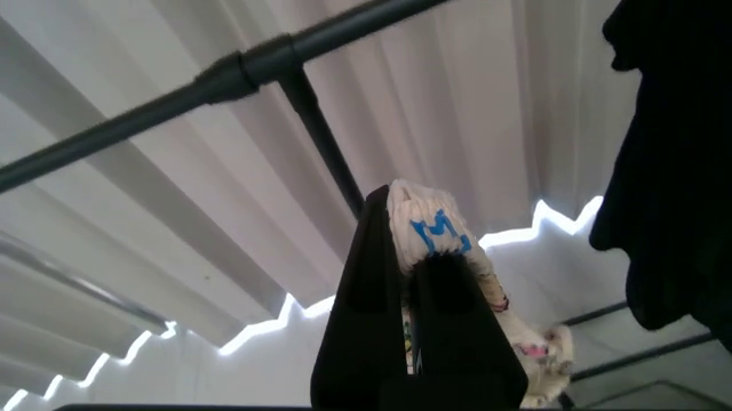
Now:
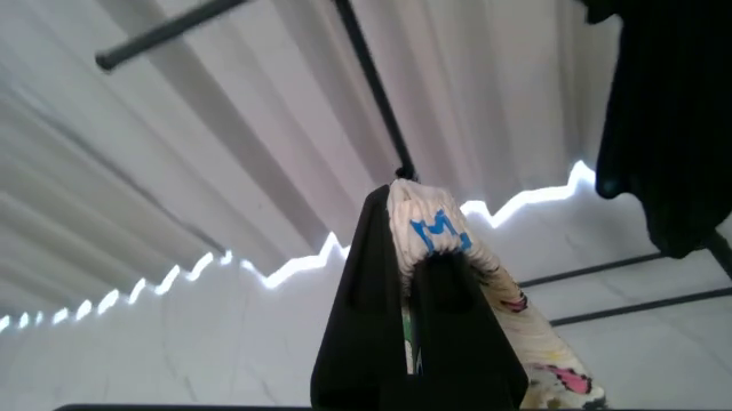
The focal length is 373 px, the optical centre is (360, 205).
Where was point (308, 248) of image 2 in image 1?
[265, 312]
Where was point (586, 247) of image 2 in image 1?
[557, 292]
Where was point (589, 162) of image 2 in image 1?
[554, 204]
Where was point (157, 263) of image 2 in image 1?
[79, 351]
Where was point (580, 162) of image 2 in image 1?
[541, 203]
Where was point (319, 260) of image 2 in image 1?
[279, 323]
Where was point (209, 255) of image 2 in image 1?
[147, 333]
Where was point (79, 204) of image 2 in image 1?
out of view
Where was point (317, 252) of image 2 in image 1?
[276, 316]
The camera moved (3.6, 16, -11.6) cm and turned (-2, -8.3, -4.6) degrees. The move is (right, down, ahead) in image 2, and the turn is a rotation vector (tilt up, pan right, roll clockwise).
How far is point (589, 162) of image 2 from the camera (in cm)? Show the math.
Match in image 1: (554, 204)
Lens distortion: small
Without the rotation = (554, 204) rotated by (2, 8.3, 4.6) degrees = (629, 210)
Shift in y = 210 - 162 = 48 px
Pixels from centre = 210 - 205 = 5 px
Depth = (focal length × move down - pixels from centre × move ahead) / shift = (373 × 16 - 5 × (-11.6)) / 48 = (5968 - (-58)) / 48 = 6026 / 48 = 125.5 cm
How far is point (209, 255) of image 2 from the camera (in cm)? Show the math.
Match in image 1: (147, 333)
Lens distortion: small
Without the rotation = (147, 333) rotated by (2, 8.3, 4.6) degrees = (207, 296)
Shift in y = 296 - 255 = 41 px
Pixels from centre = 296 - 205 = 91 px
Depth = (focal length × move down - pixels from centre × move ahead) / shift = (373 × 16 - 91 × (-11.6)) / 41 = (5968 - (-1055.6)) / 41 = 7023.6 / 41 = 171.3 cm
